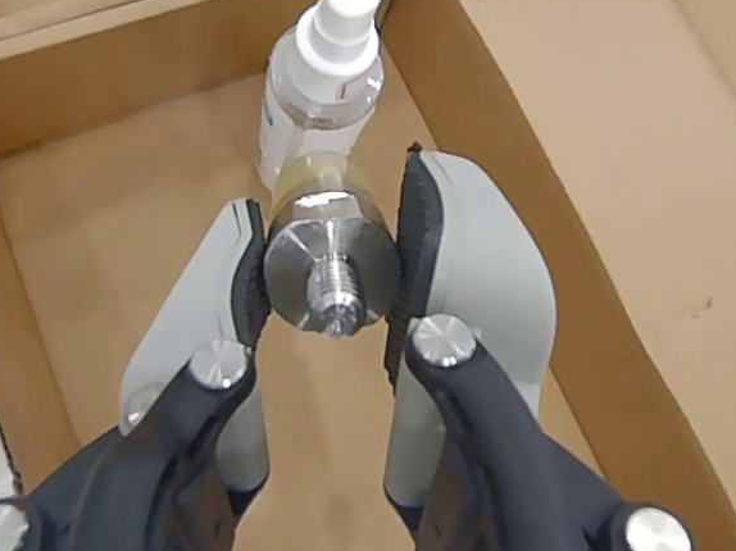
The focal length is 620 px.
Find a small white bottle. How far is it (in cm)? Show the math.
Position in the image: (326, 71)
Opposite edges: (269, 69), (381, 88)
Apparent span = sqrt((381 - 269)^2 + (88 - 69)^2) = 114 px
True span ≈ 3.8 cm
Distance = focal length * true span / apparent span = 620 * 3.8 / 114 = 20.7 cm
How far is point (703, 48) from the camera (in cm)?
37.5
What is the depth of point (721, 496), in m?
0.225
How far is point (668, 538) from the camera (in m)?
0.070
